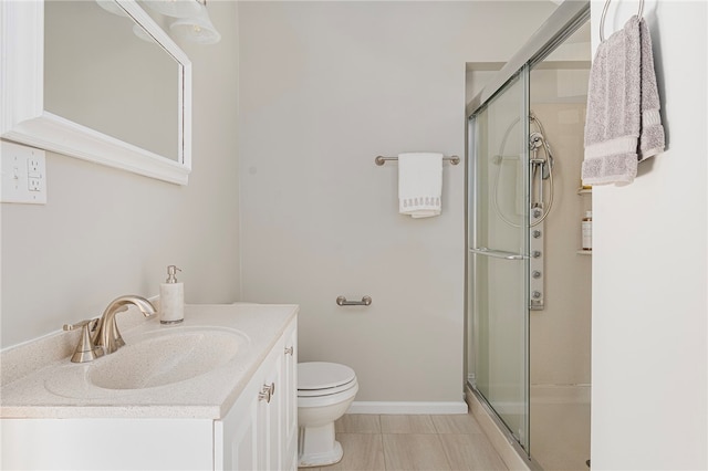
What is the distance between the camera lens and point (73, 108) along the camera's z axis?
1069 millimetres

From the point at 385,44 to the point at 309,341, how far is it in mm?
1844

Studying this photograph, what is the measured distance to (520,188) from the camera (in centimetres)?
198

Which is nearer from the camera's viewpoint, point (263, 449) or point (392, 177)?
point (263, 449)

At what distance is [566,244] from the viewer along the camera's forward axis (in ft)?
6.28

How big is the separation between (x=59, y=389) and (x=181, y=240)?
966 millimetres

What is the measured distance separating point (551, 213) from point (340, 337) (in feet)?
4.54

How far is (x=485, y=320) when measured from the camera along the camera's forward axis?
2514 mm

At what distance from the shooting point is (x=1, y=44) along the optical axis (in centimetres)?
85

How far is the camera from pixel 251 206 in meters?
2.60

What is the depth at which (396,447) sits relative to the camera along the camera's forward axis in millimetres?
2219

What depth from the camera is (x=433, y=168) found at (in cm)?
248

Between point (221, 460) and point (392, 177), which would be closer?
point (221, 460)

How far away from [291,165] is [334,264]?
25.7 inches

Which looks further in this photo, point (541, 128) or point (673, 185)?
point (541, 128)

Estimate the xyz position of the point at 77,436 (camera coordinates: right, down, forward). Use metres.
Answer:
(-0.49, 0.36, 0.77)

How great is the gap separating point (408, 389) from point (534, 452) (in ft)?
2.99

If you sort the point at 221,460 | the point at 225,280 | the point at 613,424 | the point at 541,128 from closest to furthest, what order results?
1. the point at 221,460
2. the point at 613,424
3. the point at 541,128
4. the point at 225,280

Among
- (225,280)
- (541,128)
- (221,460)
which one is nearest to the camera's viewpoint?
(221,460)

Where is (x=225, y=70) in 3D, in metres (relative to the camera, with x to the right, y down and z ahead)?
(-0.70, -0.90, 2.34)

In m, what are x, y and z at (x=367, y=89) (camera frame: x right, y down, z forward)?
(0.08, -0.88, 2.60)

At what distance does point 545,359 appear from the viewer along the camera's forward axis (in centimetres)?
191

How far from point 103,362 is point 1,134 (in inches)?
21.5
